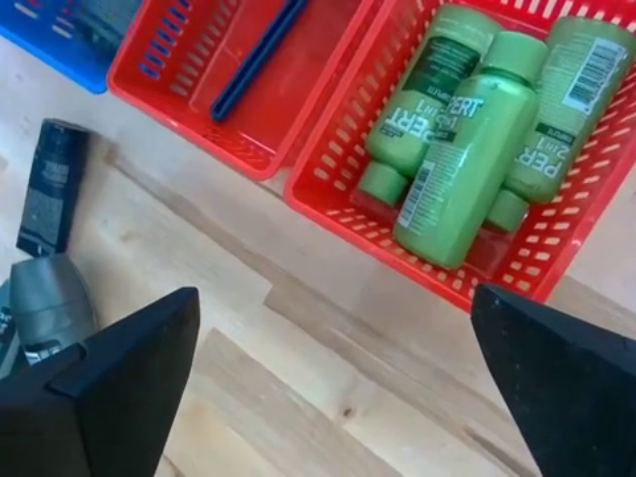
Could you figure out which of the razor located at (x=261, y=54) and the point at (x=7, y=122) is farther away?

point at (x=7, y=122)

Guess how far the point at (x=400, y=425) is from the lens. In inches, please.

9.0

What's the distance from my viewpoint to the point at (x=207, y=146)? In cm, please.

20.5

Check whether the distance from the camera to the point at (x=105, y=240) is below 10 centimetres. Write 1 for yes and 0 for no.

0

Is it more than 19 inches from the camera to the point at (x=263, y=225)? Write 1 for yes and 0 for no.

0

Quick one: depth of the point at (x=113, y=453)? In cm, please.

6.6

